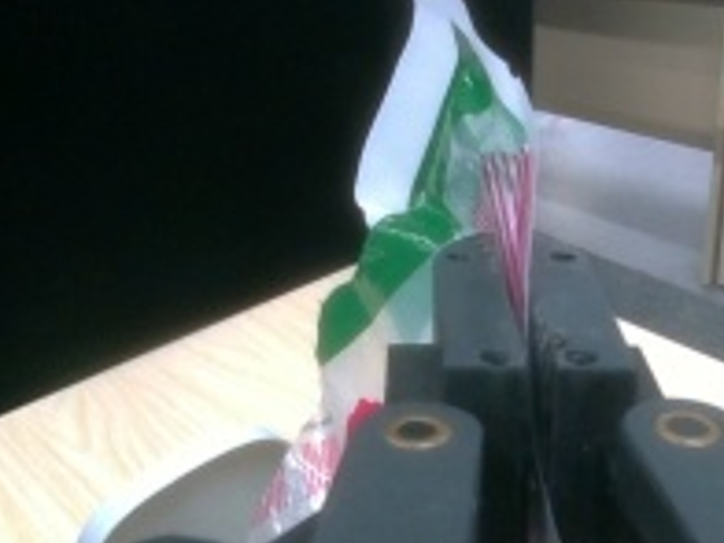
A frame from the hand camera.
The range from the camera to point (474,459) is 6.6 centimeters.
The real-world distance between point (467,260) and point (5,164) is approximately 116.2 centimeters.
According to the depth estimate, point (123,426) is 55.0 centimeters from the camera.
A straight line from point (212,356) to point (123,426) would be 8.8 centimeters long.
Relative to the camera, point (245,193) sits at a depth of 134.6 centimeters.
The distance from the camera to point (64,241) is 121.1 centimeters.
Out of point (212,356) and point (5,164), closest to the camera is point (212,356).
